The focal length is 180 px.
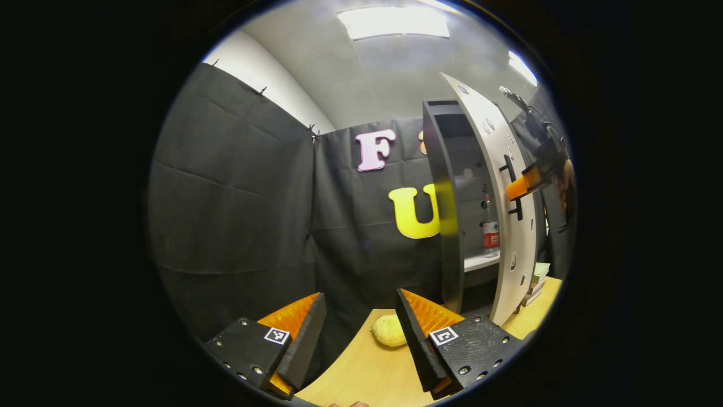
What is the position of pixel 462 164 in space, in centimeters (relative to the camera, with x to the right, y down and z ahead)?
(50.1, -22.4, 74.4)

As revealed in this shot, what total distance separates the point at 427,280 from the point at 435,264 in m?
0.116

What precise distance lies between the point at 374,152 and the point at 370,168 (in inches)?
5.46

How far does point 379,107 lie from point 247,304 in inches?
124.24

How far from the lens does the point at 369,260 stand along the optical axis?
1.028 m

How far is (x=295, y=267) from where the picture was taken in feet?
3.362

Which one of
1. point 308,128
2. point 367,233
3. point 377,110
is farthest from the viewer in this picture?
point 377,110

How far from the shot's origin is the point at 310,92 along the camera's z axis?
2.189 metres

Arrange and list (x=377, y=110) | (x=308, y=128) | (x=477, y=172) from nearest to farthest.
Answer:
(x=477, y=172) < (x=308, y=128) < (x=377, y=110)

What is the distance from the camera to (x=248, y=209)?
2.764 feet

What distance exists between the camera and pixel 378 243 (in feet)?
3.376

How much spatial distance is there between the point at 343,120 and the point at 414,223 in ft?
9.008

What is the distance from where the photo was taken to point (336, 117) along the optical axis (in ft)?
9.236

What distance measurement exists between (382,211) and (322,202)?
0.433 meters

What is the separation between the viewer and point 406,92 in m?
2.101

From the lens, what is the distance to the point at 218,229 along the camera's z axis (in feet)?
2.189

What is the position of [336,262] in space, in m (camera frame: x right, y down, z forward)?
(-0.142, 0.409, 1.094)

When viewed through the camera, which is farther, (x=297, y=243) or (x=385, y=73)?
(x=385, y=73)

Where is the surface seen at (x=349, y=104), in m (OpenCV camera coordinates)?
(-0.159, -1.859, 2.491)

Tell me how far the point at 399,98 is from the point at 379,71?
63.2 centimetres

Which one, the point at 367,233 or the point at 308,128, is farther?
the point at 308,128

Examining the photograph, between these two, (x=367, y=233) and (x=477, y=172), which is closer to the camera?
(x=477, y=172)

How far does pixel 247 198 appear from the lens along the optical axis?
0.847 meters
